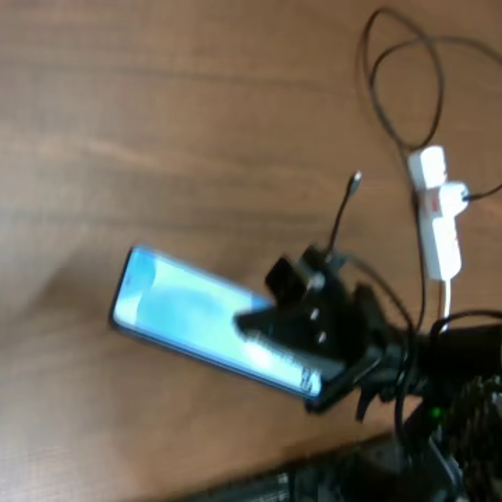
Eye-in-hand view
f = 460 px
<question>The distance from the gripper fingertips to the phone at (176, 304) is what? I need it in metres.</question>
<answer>0.210 m</answer>
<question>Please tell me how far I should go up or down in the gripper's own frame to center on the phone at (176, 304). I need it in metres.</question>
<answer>down by 0.094 m</answer>
